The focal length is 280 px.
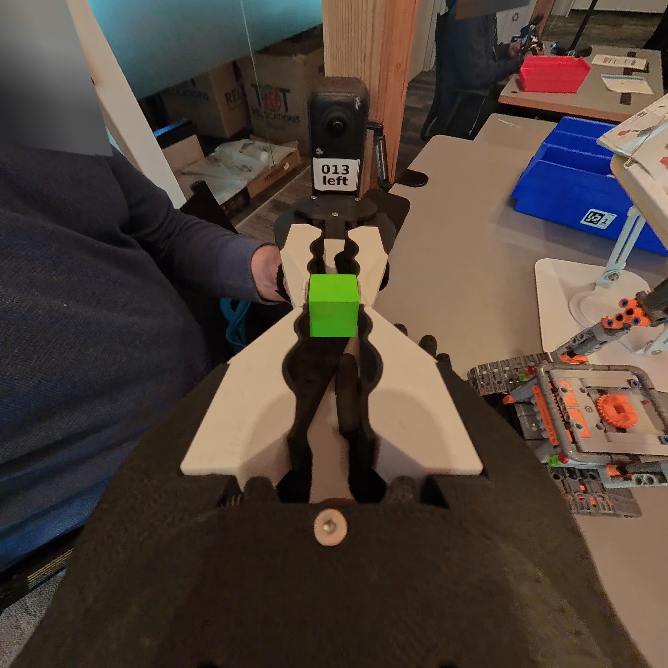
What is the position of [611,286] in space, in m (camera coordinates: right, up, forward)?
(0.451, 0.078, 0.455)

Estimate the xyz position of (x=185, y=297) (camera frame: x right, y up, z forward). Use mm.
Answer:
(-357, 88, 673)

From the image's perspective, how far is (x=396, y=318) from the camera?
44.1cm

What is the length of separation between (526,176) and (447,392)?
625 mm

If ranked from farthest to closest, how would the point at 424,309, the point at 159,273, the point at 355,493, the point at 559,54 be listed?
the point at 559,54 > the point at 424,309 > the point at 159,273 > the point at 355,493

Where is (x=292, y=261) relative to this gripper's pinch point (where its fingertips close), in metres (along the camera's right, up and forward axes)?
(-0.028, 0.033, 0.032)

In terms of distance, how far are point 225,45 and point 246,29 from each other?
0.679 feet

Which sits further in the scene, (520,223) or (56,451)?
(520,223)

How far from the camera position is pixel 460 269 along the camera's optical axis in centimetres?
49.5

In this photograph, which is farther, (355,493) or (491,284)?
(491,284)

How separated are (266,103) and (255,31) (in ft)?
3.090

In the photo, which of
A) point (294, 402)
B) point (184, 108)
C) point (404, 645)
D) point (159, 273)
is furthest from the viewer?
point (184, 108)

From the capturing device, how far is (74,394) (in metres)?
0.232

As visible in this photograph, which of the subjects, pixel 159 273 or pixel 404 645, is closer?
pixel 404 645

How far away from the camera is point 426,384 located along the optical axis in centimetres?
8.5

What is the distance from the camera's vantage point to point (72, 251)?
23.6 centimetres

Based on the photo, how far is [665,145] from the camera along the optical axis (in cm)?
31.5

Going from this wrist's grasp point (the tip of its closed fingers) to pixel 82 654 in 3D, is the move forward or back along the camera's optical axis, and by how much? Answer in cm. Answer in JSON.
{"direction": "back", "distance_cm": 11.6}

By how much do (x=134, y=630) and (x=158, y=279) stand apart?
0.365 m

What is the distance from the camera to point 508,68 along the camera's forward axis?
159.7 cm

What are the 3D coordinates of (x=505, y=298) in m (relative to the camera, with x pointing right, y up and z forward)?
(0.280, 0.058, 0.457)

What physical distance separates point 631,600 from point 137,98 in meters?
2.230

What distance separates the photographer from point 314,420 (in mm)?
360

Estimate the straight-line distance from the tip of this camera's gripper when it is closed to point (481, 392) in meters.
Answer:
0.266

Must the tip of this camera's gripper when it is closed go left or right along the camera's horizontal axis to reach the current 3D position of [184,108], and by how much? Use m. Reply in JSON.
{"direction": "left", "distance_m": 1.444}

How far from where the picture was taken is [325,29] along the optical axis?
670 millimetres

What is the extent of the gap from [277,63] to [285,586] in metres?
3.320
